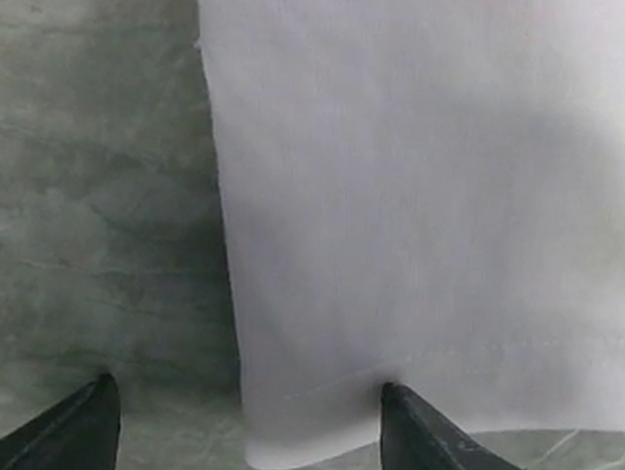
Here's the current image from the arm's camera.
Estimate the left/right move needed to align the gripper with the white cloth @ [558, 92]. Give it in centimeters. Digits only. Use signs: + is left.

-4.7

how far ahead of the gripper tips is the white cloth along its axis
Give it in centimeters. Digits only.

1.4

